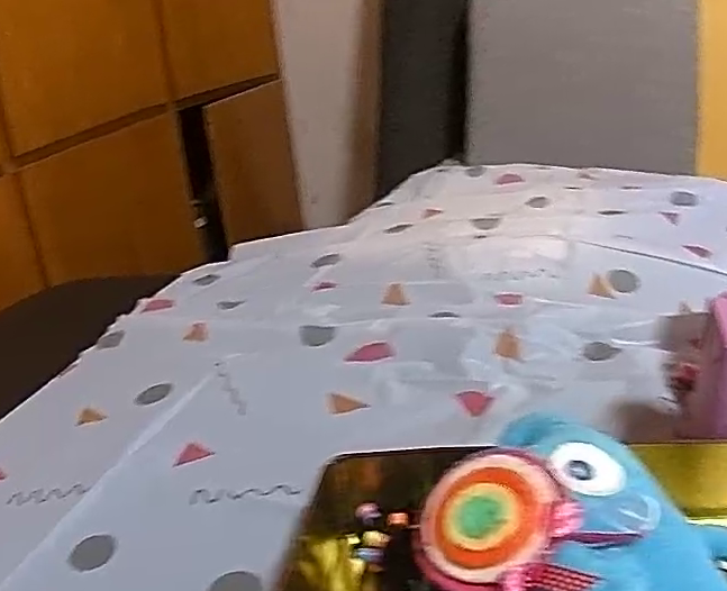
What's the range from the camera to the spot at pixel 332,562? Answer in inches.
It's roughly 12.5 inches from the lens.
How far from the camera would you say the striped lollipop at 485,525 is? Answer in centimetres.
Approximately 23.7 centimetres.
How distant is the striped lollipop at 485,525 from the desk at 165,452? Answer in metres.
Looks like 0.287 metres.
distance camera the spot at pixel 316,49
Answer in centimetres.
Its depth is about 146.6 centimetres.
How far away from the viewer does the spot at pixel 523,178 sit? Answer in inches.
37.1 inches from the camera.
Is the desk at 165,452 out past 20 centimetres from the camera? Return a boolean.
True
